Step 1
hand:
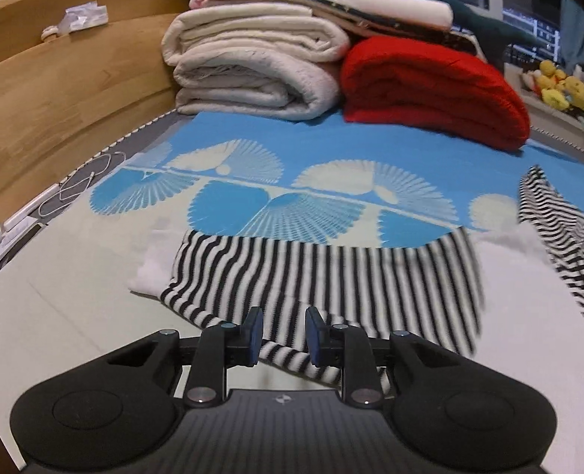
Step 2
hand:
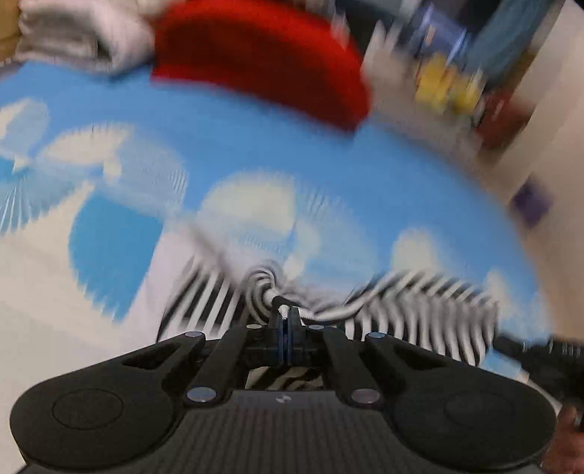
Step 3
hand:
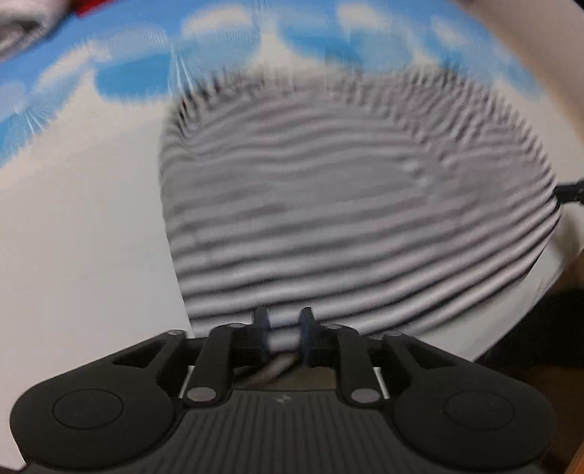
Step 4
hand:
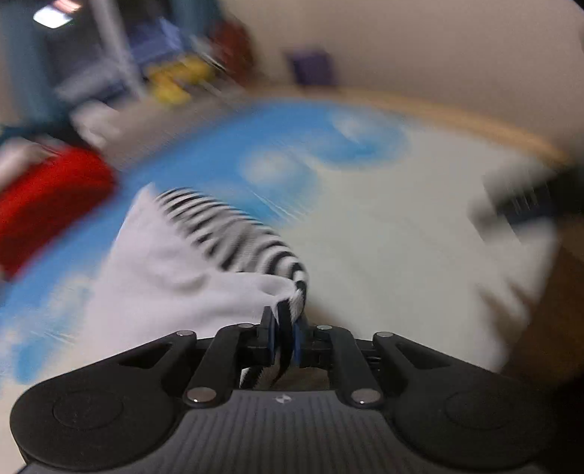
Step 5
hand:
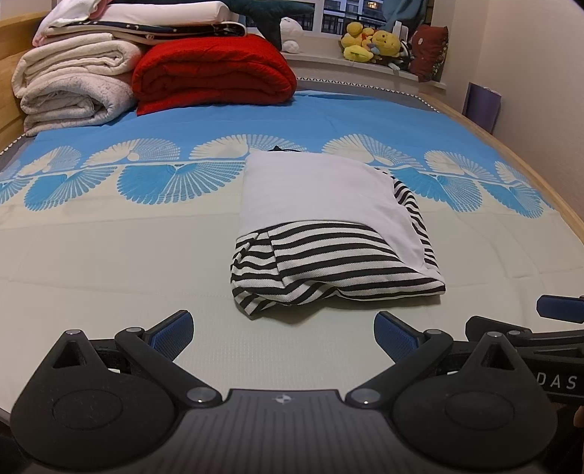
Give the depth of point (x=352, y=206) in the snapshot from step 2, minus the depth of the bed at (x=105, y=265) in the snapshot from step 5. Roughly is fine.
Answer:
148 mm
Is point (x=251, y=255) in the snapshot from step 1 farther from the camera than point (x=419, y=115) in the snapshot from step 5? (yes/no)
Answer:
No
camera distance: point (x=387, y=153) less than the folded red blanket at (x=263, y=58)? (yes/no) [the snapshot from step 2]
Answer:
No
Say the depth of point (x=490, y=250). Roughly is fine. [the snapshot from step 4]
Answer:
Roughly 300 mm
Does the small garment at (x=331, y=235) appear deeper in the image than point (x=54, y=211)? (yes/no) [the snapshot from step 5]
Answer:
No
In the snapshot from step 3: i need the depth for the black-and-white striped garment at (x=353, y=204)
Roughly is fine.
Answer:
Roughly 232 mm
